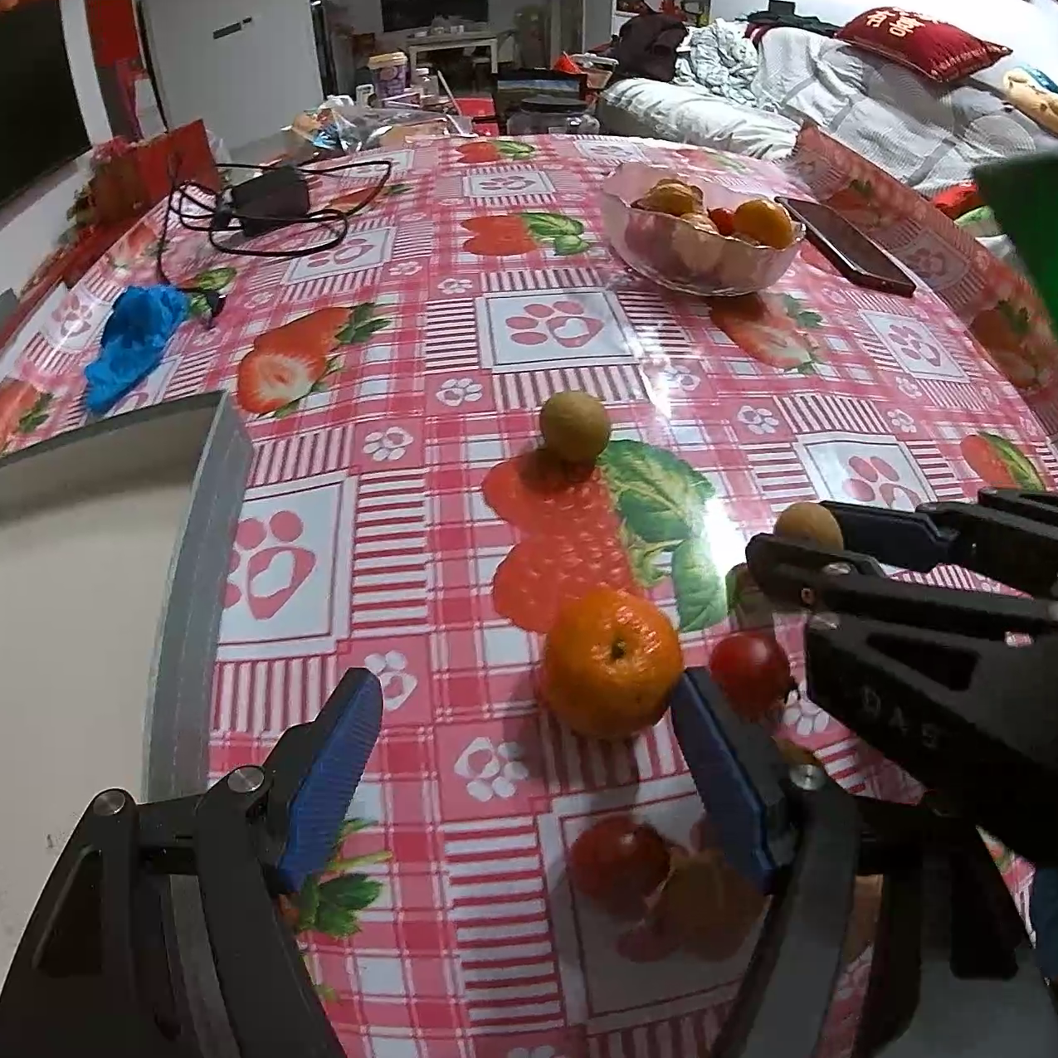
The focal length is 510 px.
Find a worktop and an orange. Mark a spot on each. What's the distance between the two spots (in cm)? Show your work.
Worktop: pixel (455, 254), depth ≈ 27.8 cm
Orange: pixel (613, 665), depth ≈ 11.6 cm
Gap in the image plane ≈ 21.7 cm
Depth gap = 27.8 − 11.6 = 16.2 cm
Straight-line distance = √(gap in the image plane² + depth gap²) = √(21.7² + 16.2²) = 27.1 cm
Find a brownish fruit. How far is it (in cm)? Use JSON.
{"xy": [704, 893], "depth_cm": 10.8}
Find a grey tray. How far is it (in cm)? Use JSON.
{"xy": [198, 577], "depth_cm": 13.8}
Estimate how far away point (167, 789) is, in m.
0.099
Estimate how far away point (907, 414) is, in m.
0.210
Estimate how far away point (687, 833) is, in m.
0.118
